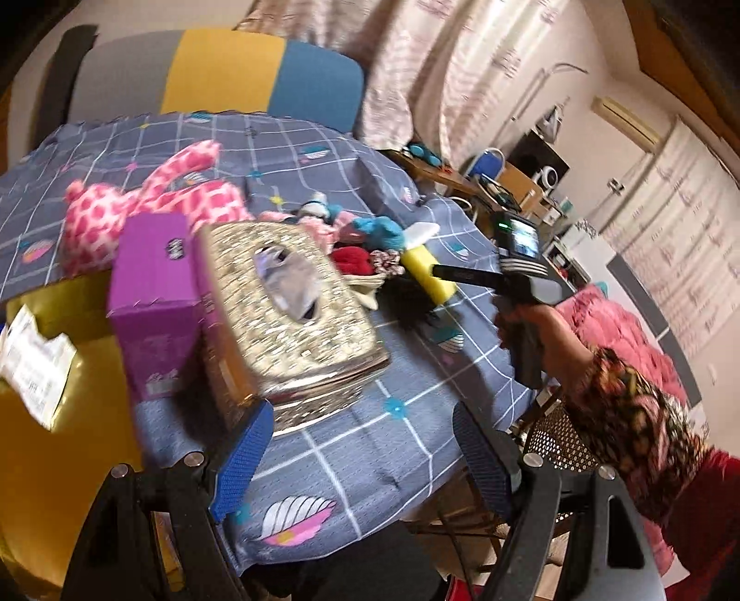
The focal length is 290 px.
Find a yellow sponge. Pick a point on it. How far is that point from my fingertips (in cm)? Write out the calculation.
Where the fingertips would meet: at (362, 396), depth ≈ 13.1 cm
Yellow sponge: at (417, 259), depth ≈ 44.8 cm
Ahead = object depth - fingertip depth = 44.8 - 13.1 = 31.7 cm
Right of the fingertips ≈ 8.8 cm
Down from the fingertips ≈ -13.7 cm
Distance = sqrt(ahead^2 + right^2 + down^2) = sqrt(31.7^2 + 8.8^2 + (-13.7)^2) = 35.6 cm
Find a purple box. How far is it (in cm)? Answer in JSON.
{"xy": [152, 297], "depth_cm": 13.0}
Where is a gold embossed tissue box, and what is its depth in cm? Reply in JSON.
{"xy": [291, 339], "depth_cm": 17.0}
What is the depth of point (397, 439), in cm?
27.0
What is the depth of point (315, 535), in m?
0.188
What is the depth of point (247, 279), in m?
0.182
